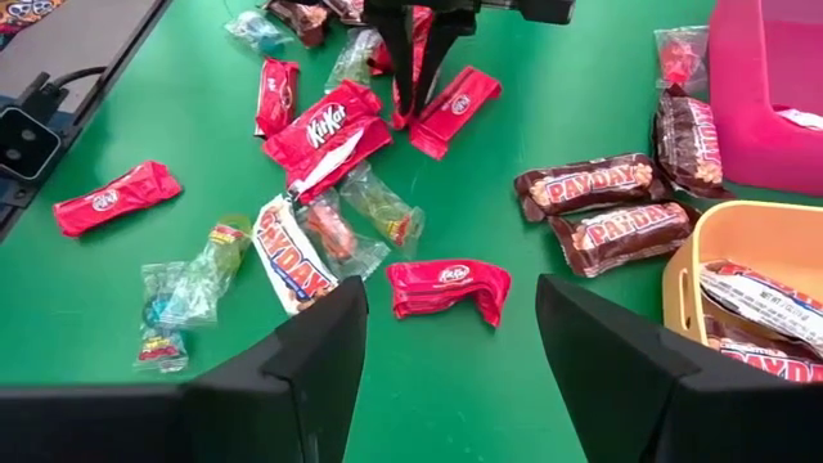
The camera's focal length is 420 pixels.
How much left-right adjustment before the fingers are lined up with the orange tray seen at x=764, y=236 (millimeters)? Number only. Use signs: + is left.
=> -191
Say whether the red candy seen at x=147, y=185 is left of the gripper.
=> Yep.
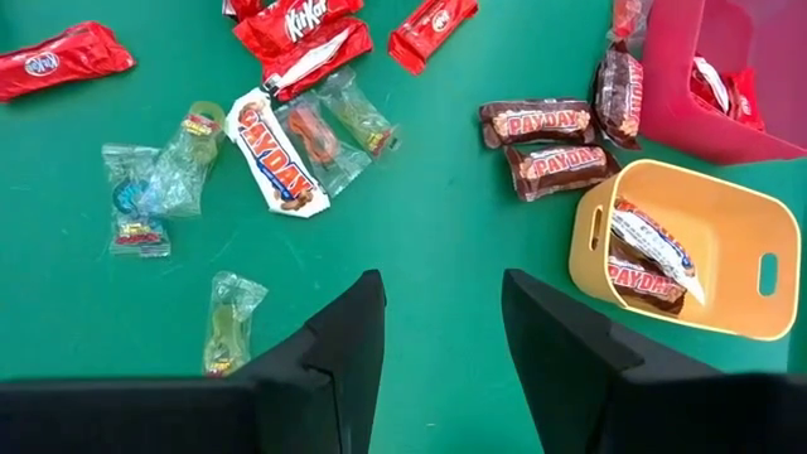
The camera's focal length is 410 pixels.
How much left-right adjustment before the fingers are lined up with the red candy seen at x=80, y=56 (millimeters)? Number only. Use signs: + is left.
=> +222
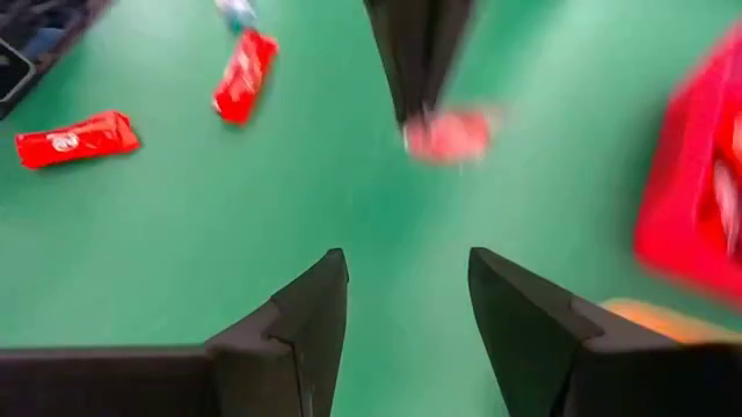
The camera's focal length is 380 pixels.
How much left-right adjustment before the fingers are lined up with the red candy seen at x=235, y=94 (millimeters)? Number only. Count left as positive.
=> +122
